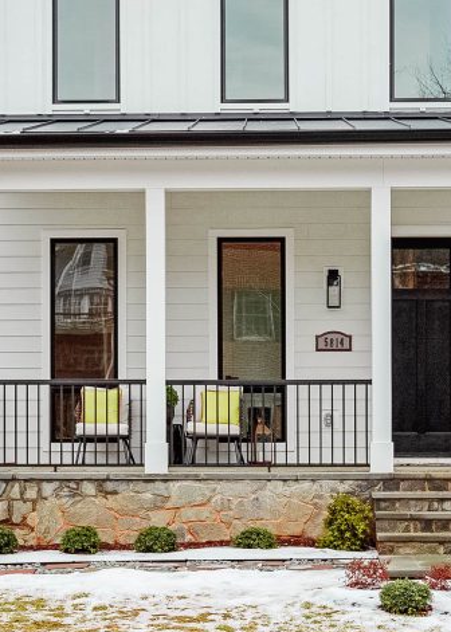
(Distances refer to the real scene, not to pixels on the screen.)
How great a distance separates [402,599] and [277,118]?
5.07 m

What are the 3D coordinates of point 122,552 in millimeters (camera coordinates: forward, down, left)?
(11450, 2063, 900)

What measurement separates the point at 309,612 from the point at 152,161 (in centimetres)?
433

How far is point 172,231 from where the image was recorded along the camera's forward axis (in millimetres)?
13002

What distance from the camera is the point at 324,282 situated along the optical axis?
12927 millimetres

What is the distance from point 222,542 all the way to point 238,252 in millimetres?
3029

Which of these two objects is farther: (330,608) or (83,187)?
(83,187)

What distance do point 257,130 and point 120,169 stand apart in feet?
4.38

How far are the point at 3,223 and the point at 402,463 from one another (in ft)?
15.4

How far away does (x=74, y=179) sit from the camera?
1168 cm

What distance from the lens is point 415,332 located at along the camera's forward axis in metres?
13.0

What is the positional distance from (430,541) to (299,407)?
2.31 m

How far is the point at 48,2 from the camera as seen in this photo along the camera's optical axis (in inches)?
506

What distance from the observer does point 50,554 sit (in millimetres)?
11351

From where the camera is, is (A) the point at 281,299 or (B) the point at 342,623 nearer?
(B) the point at 342,623

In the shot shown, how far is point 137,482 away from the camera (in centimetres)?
1167

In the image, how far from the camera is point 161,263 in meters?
11.8

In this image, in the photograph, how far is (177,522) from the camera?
11.7 meters

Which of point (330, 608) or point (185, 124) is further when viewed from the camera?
point (185, 124)

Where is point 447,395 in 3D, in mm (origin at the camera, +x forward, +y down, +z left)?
(12966, 802, -2269)

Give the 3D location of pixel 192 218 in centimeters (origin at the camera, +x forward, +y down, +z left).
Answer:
(1300, -101, 34)
